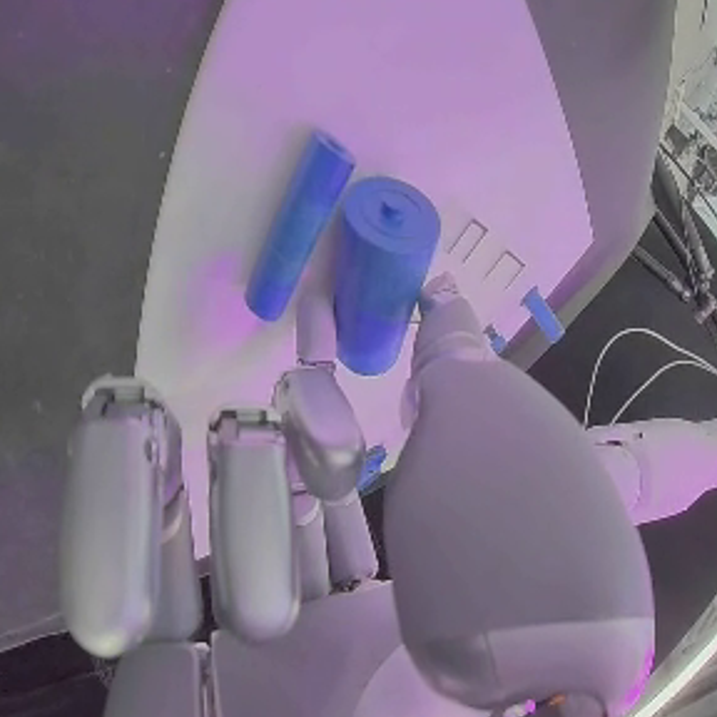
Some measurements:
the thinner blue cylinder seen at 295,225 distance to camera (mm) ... 87
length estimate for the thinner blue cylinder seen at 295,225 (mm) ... 49
